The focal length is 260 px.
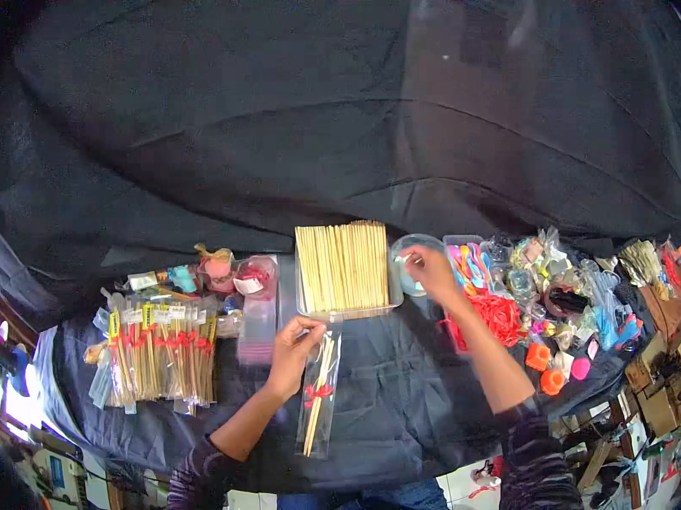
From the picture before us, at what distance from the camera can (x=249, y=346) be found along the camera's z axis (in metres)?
0.46

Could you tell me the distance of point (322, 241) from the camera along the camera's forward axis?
0.55 meters

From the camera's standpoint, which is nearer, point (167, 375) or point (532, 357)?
point (167, 375)

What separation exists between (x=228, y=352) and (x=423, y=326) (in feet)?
1.25

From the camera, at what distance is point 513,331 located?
1.400 feet

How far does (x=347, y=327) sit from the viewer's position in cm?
49.8

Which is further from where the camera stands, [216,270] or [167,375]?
[216,270]

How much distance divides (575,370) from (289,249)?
2.367 feet

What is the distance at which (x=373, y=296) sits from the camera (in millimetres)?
517

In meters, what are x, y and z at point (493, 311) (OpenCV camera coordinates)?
(0.304, 0.114, 0.451)

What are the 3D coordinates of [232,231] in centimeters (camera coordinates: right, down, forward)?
(-22.1, -4.8, 50.8)

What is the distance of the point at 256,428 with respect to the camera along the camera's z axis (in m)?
0.30

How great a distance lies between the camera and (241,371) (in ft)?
1.40

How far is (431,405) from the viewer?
38.0 centimetres

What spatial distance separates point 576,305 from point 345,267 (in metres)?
0.59

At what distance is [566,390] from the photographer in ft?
1.17

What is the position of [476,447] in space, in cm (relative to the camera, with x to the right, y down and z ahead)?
(22.2, 32.5, 30.6)

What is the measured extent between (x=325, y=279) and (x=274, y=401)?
26.4 cm

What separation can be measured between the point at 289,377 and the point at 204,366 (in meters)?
0.19

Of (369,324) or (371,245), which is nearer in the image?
(369,324)

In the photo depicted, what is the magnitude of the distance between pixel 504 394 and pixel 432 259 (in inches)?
9.59
